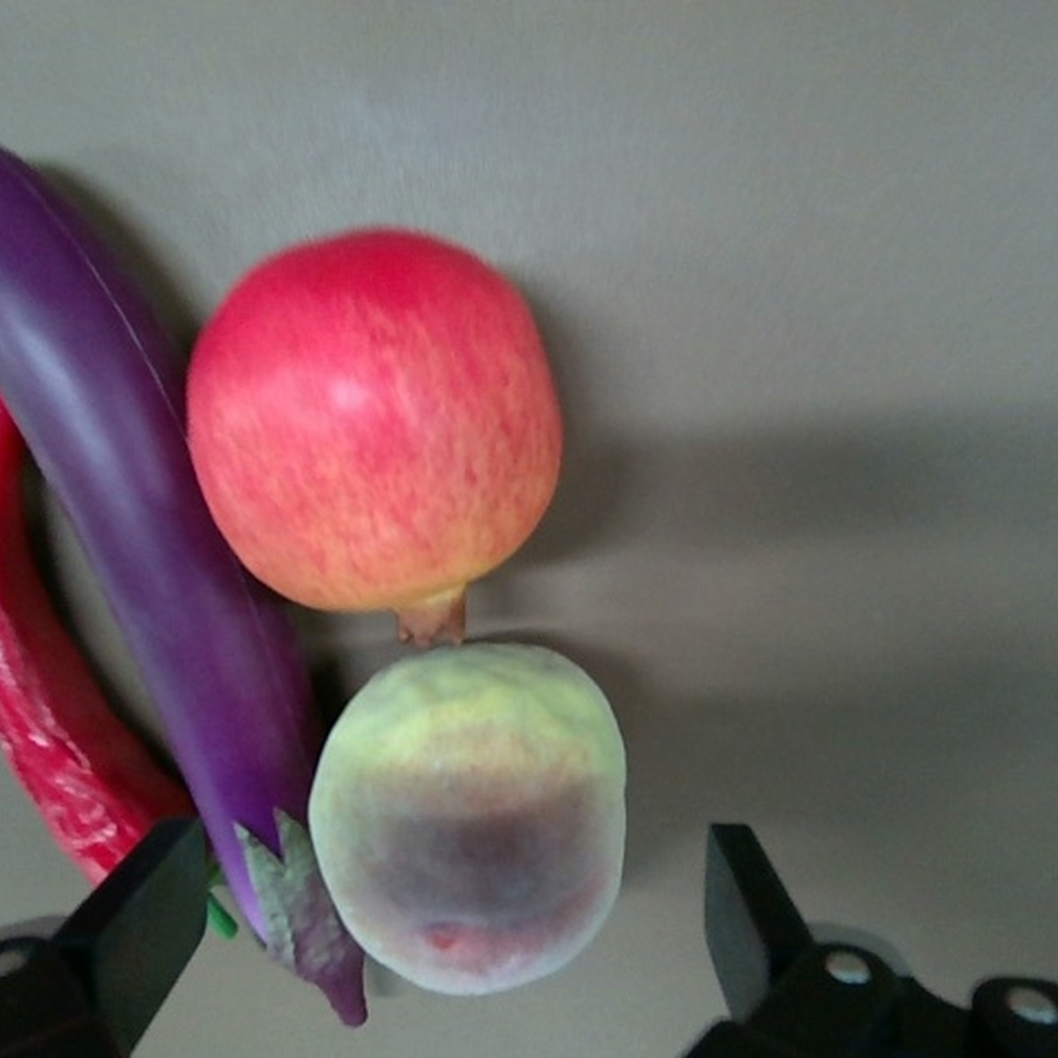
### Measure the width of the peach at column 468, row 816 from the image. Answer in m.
0.069 meters

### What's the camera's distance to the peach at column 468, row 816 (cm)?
16.9 centimeters

